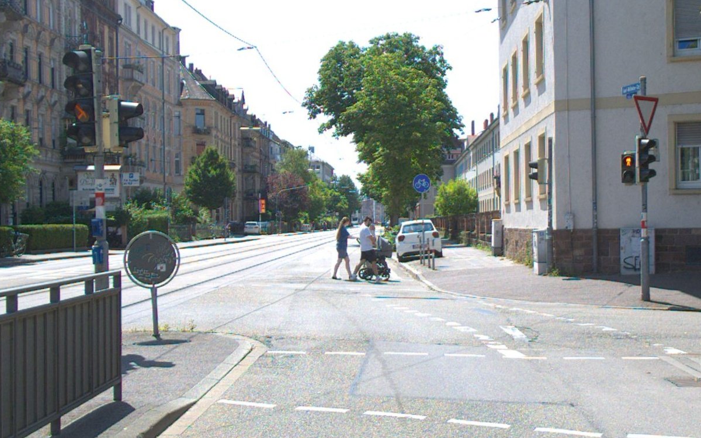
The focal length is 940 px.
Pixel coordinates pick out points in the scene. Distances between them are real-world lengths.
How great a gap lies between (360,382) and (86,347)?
308 centimetres

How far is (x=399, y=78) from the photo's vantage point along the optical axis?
169ft

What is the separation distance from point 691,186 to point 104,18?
5936 cm

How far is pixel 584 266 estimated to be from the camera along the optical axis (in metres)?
22.8

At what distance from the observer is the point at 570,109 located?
22927mm

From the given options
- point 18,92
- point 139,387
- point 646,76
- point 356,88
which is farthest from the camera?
point 356,88

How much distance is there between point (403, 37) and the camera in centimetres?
6365

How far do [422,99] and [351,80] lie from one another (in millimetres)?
8328

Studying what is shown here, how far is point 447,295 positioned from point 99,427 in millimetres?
14345

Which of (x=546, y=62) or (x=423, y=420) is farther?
(x=546, y=62)

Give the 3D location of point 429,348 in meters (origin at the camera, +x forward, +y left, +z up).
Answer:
(11.28, -0.94, -1.48)

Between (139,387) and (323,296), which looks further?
(323,296)

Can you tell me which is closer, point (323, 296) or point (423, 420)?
point (423, 420)

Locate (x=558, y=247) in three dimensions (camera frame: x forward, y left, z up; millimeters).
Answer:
(23025, -5143, -663)

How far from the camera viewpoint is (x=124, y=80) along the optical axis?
77627mm

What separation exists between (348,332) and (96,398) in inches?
239

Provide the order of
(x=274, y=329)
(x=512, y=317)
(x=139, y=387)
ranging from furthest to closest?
(x=512, y=317) → (x=274, y=329) → (x=139, y=387)

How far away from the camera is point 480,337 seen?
1244 cm

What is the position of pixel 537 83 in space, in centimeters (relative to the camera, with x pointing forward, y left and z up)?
(2547, -510, 351)

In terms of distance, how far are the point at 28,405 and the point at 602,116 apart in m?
19.0

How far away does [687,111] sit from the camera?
21864 mm

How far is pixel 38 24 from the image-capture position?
59639 mm

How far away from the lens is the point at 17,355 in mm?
5583
